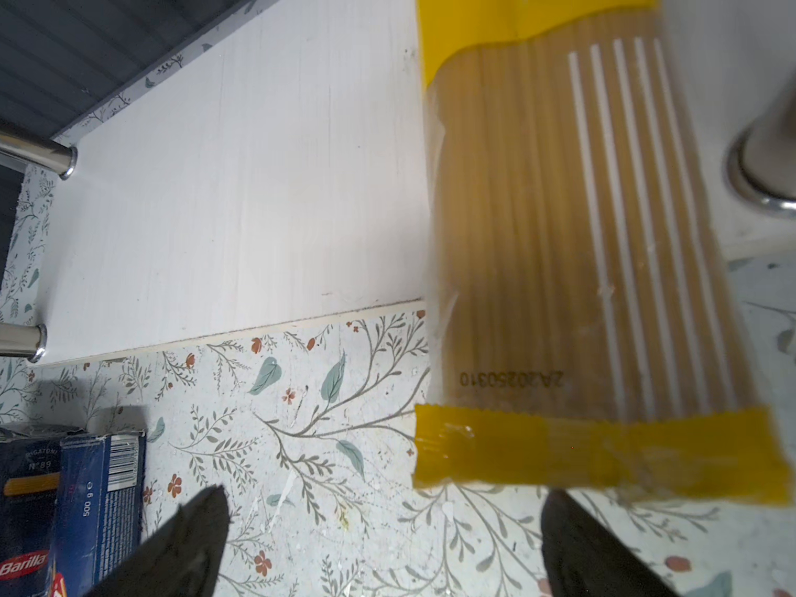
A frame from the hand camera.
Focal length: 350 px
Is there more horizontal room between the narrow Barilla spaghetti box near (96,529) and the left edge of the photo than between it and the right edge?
No

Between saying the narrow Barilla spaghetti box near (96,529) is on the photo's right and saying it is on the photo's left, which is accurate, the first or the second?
The second

